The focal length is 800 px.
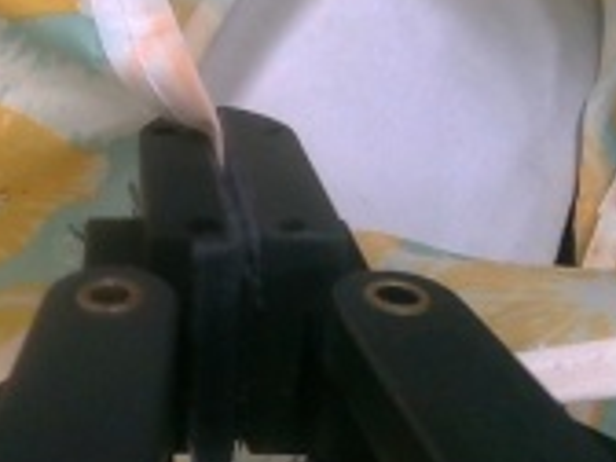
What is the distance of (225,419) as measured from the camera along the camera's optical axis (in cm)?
9.1

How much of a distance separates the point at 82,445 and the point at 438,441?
0.028 meters

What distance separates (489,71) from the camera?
0.821 ft

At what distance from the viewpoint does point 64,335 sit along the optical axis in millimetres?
73

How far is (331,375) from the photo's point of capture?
85 millimetres

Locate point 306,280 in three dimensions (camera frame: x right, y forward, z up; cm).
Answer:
(-0.1, 9.1, -0.6)

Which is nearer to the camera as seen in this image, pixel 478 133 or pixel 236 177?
pixel 236 177

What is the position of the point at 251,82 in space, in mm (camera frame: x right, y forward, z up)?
(-16, 216, 40)

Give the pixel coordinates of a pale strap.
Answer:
[148, 16]

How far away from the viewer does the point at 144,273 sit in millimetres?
85

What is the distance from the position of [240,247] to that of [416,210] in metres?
0.138

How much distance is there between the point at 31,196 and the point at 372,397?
0.338 feet

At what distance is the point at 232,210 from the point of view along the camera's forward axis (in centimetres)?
9.9

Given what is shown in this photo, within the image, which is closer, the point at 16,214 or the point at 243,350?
the point at 243,350

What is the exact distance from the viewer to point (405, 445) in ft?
0.224

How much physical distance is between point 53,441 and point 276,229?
0.040 m

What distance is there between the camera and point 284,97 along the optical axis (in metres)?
0.219
